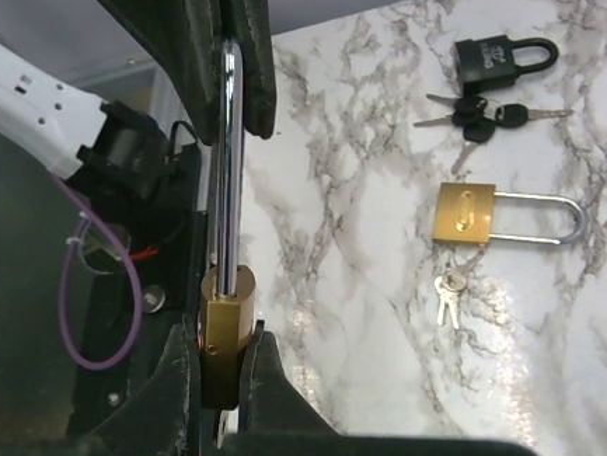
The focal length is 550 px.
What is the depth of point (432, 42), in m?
0.574
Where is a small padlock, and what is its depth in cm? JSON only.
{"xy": [464, 211], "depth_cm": 45.9}
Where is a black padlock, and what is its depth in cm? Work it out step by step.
Pixel: (487, 63)
Edge pixels: (457, 69), (559, 56)
Apparent size = sqrt((559 - 457)**2 + (69 - 56)**2) = 103 px
Real size ~ 9.1 cm
Distance = focal length * real size / apparent size = 550 * 9.1 / 103 = 48.6 cm
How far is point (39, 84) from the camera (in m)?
0.433
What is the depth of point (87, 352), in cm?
54.8
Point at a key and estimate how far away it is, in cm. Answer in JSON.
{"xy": [515, 115], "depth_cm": 49.4}
